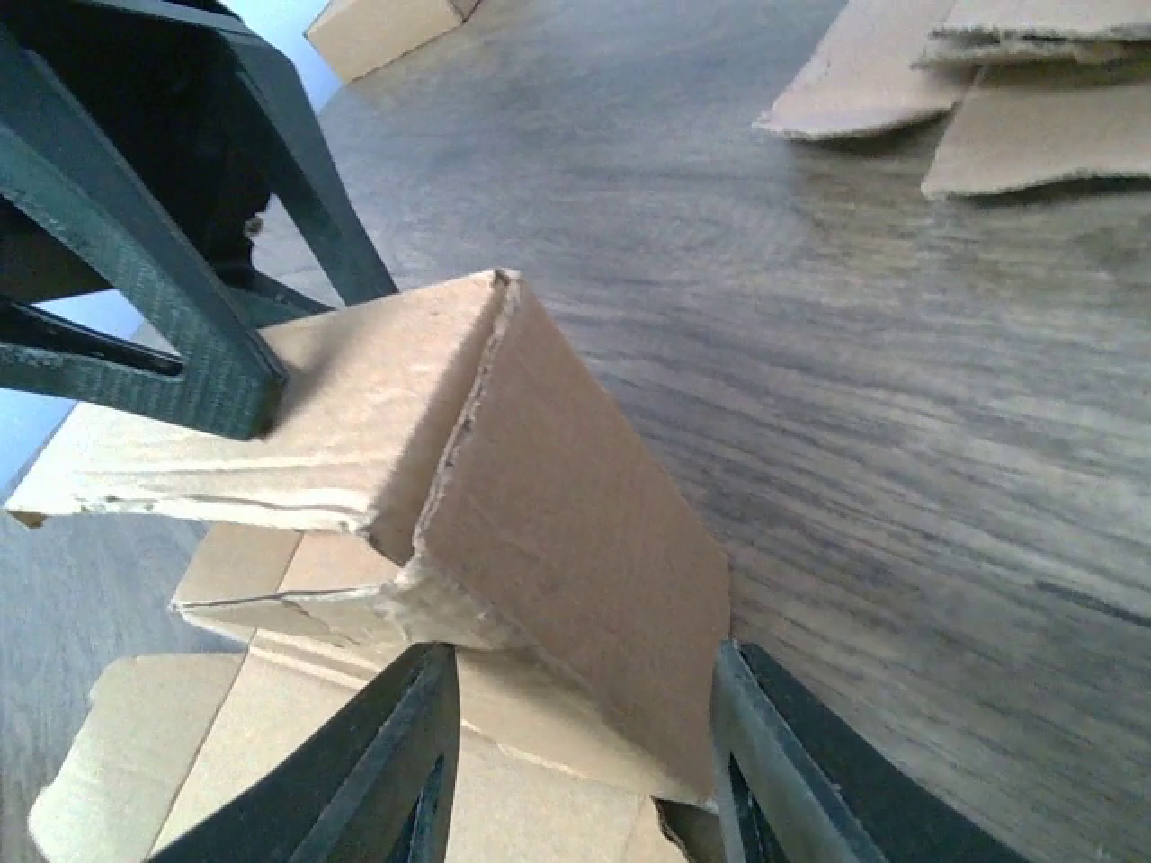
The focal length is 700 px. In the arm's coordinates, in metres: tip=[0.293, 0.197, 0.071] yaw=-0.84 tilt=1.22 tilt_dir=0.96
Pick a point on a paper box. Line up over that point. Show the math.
Paper box: pixel (461, 493)
Spot straight below the gripper: (753, 786)
Offset right in the picture ~ -0.002 m
Offset up in the picture ~ 0.016 m
Picture right, in the arm's axes = (cos(yaw), sin(yaw)) = (cos(-0.84), sin(-0.84)) = (0.667, -0.745)
Picture up, in the arm's axes = (-sin(yaw), cos(yaw)) = (0.745, 0.667)
Move = offset right * picture right + offset up * picture up = -0.002 * (0.667, -0.745) + 0.016 * (0.745, 0.667) = (0.011, 0.012) m
New position = tip + move = (0.293, 0.197) + (0.011, 0.012) = (0.304, 0.209) m
Distance to move = sqrt(0.011**2 + 0.012**2) = 0.016 m
Lined up already (within 0.02 m)? 0.016 < 0.02, so yes
